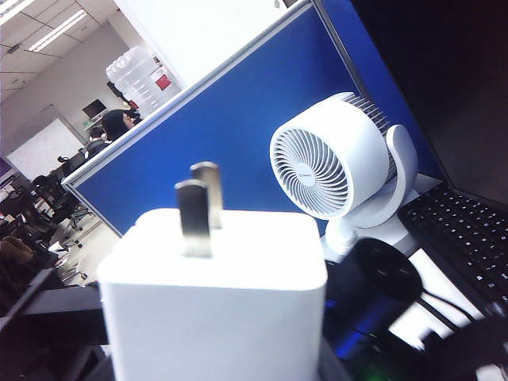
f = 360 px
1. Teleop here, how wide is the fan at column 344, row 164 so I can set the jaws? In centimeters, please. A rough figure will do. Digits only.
22
